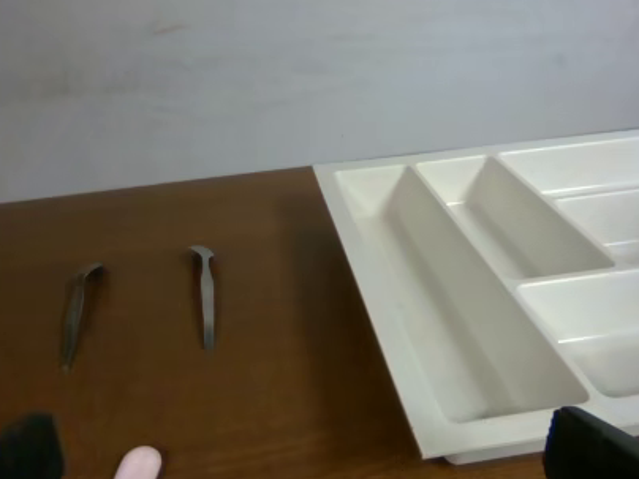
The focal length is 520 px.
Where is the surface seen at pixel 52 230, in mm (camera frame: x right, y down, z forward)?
(-275, -10, 521)

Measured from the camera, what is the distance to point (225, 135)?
59.5cm

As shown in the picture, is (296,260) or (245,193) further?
(245,193)

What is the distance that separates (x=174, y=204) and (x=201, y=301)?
0.610ft

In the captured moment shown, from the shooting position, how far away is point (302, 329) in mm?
370

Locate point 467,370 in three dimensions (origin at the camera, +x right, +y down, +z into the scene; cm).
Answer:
(9.6, 8.6, 33.4)

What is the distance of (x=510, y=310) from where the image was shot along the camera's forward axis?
0.322 m

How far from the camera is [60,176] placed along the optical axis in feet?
1.908

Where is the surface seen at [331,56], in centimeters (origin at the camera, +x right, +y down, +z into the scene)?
(1.3, -20.2, 57.4)

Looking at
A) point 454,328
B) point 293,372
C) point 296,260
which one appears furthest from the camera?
point 296,260

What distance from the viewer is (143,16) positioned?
52.4 cm

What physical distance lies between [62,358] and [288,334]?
16.2 cm

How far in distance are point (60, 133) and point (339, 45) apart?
321mm

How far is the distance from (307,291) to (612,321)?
217 mm

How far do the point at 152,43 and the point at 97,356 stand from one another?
340 millimetres

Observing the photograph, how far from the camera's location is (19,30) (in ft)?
1.673

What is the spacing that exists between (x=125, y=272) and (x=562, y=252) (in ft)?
1.175

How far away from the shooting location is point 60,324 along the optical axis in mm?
389

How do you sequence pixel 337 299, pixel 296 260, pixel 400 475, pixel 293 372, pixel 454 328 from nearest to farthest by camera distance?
pixel 400 475, pixel 293 372, pixel 454 328, pixel 337 299, pixel 296 260

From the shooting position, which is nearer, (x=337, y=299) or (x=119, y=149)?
(x=337, y=299)

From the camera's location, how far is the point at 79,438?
0.297 m

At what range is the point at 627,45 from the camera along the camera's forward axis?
0.628 m

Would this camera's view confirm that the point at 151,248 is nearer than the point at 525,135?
Yes
